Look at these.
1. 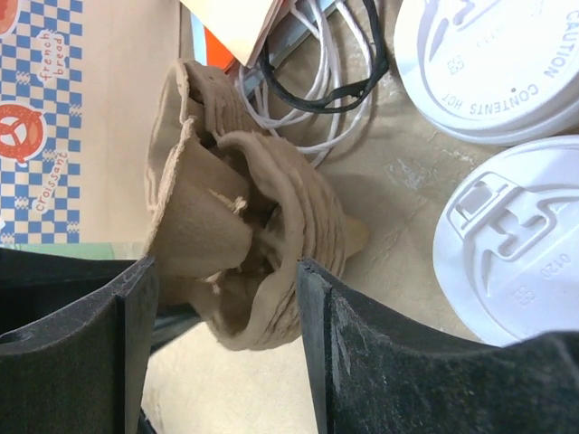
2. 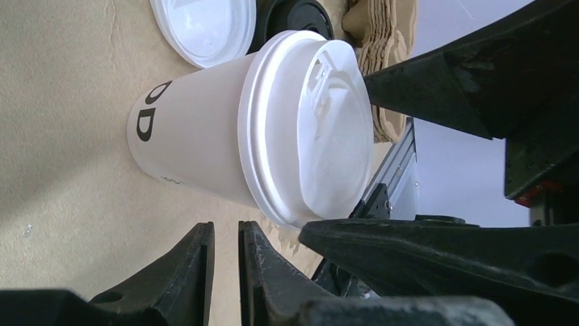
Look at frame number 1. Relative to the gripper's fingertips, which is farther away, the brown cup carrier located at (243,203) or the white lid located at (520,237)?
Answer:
The white lid
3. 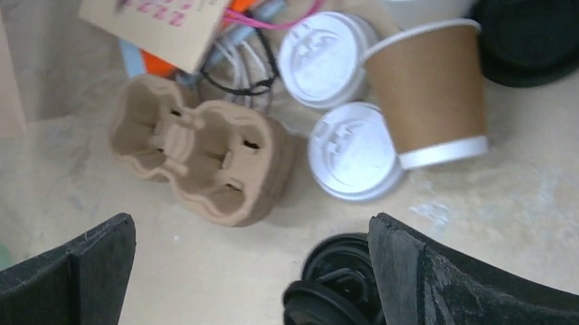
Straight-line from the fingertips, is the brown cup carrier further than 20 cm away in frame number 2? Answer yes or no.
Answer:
Yes
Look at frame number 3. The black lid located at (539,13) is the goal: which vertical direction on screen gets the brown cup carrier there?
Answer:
Up
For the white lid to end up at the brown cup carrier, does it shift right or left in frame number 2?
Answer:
Right
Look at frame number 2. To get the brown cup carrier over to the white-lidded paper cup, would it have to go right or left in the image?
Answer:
Left
